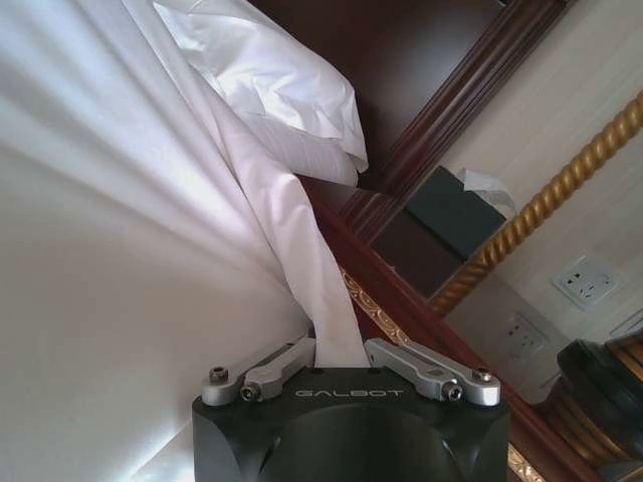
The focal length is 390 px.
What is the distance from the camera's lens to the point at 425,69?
34.03 inches

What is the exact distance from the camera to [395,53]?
87.4cm

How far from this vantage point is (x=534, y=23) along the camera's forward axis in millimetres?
805

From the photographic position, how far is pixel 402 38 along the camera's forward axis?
86.5cm

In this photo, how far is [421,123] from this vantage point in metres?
0.886

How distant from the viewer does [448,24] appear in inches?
32.94
